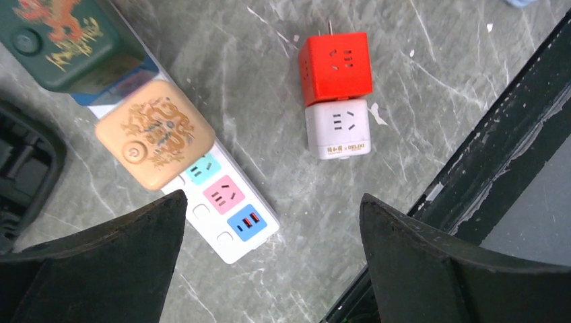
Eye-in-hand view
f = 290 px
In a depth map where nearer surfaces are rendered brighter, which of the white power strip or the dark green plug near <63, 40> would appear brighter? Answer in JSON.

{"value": "the dark green plug"}

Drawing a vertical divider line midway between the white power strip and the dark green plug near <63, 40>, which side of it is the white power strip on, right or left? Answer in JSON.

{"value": "right"}

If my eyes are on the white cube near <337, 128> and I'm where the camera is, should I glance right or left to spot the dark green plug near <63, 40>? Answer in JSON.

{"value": "left"}

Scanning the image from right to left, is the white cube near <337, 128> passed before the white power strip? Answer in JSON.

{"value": "yes"}

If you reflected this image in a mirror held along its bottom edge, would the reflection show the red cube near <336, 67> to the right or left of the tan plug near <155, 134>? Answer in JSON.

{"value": "right"}

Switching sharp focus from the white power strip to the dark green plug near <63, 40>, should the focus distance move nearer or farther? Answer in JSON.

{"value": "nearer"}

